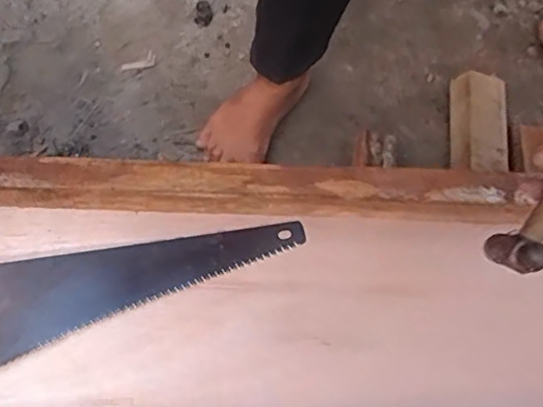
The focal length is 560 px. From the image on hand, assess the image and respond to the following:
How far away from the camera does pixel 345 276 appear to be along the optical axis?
64.2 cm

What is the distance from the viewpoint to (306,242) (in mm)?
637

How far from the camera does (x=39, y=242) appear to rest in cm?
56.2

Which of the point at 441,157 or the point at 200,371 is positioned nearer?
the point at 200,371

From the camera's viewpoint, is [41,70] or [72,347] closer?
[72,347]

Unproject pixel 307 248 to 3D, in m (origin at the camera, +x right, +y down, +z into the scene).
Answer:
(0.036, 0.051, 0.636)

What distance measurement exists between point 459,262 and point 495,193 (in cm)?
8.9

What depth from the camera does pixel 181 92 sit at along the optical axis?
0.89m

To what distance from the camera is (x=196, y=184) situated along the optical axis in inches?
22.63

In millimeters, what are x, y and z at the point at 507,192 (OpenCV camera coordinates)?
(232, -7, 649)

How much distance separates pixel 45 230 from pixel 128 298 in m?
0.12

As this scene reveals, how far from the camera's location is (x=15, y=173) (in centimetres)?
52.4

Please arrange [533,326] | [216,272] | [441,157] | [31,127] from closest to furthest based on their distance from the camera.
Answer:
[216,272] < [533,326] < [31,127] < [441,157]

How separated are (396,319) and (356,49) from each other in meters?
0.49

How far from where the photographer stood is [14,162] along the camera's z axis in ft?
1.73

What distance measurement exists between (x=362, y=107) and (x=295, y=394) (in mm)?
522

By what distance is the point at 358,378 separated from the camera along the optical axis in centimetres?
59.2

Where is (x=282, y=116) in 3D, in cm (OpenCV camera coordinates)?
(0.9, -12.5, 86.3)

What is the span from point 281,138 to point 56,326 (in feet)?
1.51

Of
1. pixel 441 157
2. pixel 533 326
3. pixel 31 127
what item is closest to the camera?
pixel 533 326

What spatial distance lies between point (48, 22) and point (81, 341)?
0.57 m

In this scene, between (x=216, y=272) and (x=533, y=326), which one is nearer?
(x=216, y=272)

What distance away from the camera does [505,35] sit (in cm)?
105.6
